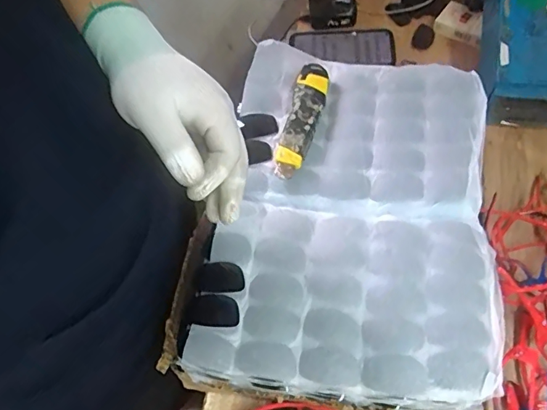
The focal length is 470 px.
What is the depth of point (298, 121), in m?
0.523
